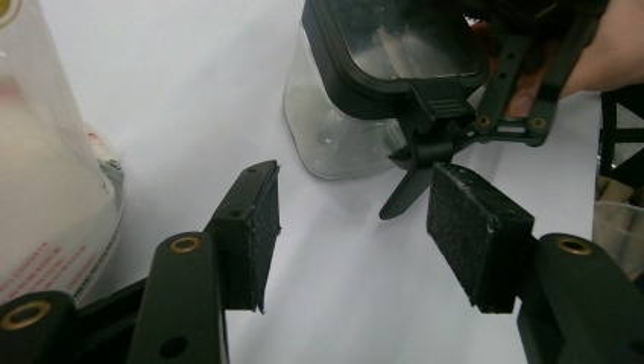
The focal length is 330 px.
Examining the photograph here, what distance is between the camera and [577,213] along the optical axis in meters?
0.243

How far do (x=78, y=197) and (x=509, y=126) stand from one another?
0.179 metres

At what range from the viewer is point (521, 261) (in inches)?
2.81

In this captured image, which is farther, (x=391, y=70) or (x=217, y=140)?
(x=217, y=140)

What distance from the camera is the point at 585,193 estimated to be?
253 millimetres

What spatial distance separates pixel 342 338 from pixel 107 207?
12.4 cm

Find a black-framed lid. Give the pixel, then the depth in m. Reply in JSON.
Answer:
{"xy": [403, 38], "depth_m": 0.148}

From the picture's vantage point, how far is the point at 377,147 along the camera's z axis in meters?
0.188

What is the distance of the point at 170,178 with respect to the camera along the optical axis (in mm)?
181

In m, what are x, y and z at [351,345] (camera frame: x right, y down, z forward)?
(0.015, 0.083, 0.168)

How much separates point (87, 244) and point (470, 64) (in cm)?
17.3

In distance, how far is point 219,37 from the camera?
0.753ft

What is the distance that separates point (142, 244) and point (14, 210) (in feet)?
0.274

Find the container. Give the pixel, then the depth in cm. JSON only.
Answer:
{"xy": [334, 129], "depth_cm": 17.0}

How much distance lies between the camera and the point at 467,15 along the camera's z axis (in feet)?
0.585

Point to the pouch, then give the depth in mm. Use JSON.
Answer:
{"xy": [44, 188], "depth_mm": 90}

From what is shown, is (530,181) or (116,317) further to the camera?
(530,181)

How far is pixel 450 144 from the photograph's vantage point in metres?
0.145

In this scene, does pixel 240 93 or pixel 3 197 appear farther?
pixel 240 93

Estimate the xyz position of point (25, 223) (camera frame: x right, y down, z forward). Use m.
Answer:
(-0.079, 0.011, 0.087)
